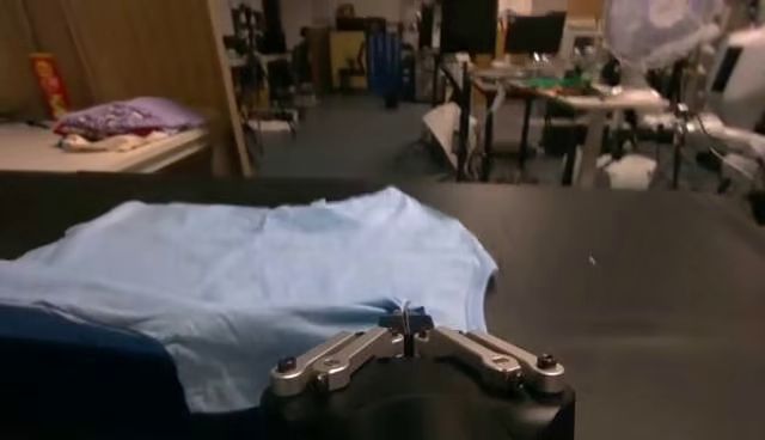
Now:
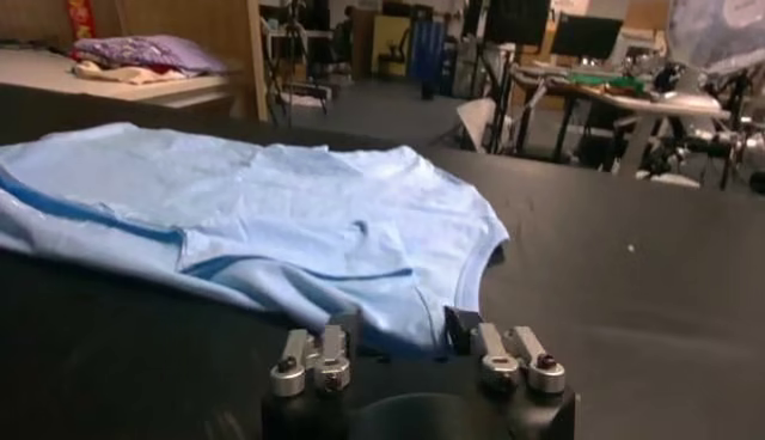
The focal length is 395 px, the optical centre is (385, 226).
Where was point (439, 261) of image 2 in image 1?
[446, 299]
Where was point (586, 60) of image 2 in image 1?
[537, 56]
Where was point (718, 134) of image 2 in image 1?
[663, 120]
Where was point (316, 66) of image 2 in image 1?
[278, 88]
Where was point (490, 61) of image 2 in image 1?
[449, 70]
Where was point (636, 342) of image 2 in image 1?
[601, 343]
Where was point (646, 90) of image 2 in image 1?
[594, 86]
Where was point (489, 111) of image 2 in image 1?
[454, 118]
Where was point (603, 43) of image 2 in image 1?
[550, 41]
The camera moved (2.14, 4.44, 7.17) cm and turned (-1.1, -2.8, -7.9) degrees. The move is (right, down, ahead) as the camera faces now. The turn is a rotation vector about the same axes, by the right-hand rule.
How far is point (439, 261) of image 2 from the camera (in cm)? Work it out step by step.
In image 1: (446, 299)
Lens distortion: small
With the camera's turn undone = (446, 299) rotated by (1.1, 2.8, 7.9) degrees = (455, 301)
Shift in y = 301 − 261 = 40 px
Pixels from centre = 301 − 226 = 75 px
Depth = (focal length × move down − pixels from centre × move ahead) ÷ shift = (395 × 4.44 − 75 × 7.17) ÷ 40 = (1753.8 − 537.75) ÷ 40 = 1216.05 ÷ 40 = 30.4 cm
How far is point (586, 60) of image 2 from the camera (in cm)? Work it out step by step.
In image 1: (537, 56)
Lens distortion: small
With the camera's turn undone = (537, 56) rotated by (1.1, 2.8, 7.9) degrees = (584, 68)
Shift in y = 68 − 60 = 8 px, too small to triangulate
Estimated depth ≈ 343.1 cm
